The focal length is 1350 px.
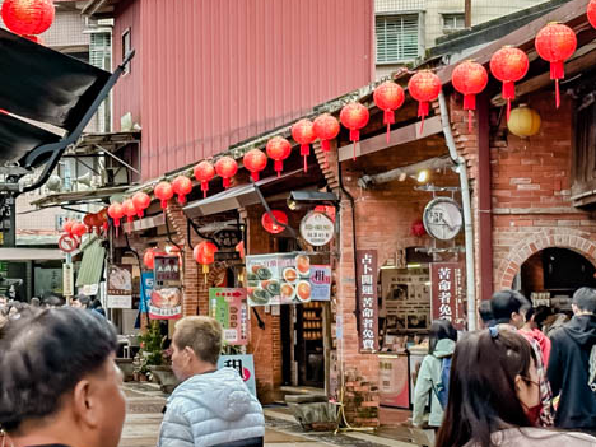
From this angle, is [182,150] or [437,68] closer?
[437,68]

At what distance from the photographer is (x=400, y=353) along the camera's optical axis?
1857 cm

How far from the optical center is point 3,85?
11.5m

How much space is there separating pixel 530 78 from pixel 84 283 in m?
22.3

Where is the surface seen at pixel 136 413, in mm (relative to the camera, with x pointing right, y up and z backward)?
(-2755, -3254, -23418)

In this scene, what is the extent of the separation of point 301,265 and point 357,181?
4.76 ft

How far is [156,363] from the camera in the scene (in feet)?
96.6

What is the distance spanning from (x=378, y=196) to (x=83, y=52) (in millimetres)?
22895

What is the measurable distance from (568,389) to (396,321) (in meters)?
9.69

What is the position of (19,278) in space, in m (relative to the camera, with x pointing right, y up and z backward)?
(-9.61, -1.89, -47.46)

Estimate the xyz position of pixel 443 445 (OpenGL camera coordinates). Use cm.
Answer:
(38, -58, -355)

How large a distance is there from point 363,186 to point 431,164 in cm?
206

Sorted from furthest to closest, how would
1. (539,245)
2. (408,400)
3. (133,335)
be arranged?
(133,335)
(408,400)
(539,245)

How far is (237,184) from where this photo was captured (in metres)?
23.1

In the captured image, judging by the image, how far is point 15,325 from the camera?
2751mm

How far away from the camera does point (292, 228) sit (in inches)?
883

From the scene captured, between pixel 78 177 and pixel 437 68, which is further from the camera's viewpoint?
pixel 78 177

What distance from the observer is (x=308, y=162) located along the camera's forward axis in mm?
20177

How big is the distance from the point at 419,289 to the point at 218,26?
12729 mm

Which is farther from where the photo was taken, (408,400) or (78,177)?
(78,177)

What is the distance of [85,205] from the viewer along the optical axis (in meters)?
38.7

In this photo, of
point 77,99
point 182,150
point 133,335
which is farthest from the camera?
point 133,335

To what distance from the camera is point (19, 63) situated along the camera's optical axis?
1140cm
